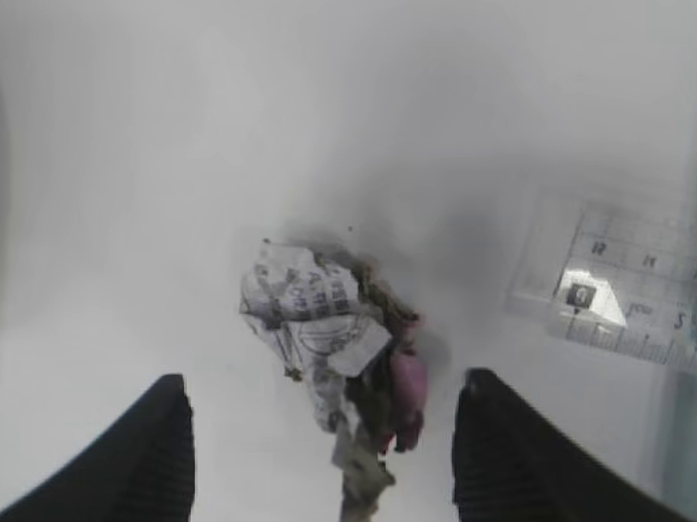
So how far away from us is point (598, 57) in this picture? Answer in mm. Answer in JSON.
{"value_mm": 135}

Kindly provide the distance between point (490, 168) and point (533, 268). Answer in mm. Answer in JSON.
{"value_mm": 25}

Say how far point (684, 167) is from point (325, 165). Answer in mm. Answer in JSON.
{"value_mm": 75}

